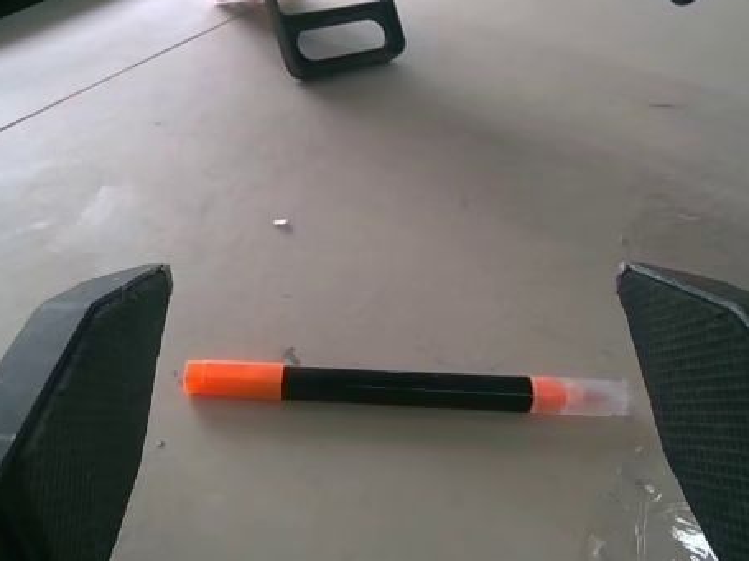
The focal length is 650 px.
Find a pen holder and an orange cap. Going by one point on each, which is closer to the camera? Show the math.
Pen holder: pixel (382, 12), depth ≈ 39.0 cm
Orange cap: pixel (213, 379), depth ≈ 21.2 cm
Comparison: 21.2 < 39.0
Closer: orange cap
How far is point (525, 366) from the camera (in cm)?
22.7
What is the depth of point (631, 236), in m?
0.28
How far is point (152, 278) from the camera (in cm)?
9.3
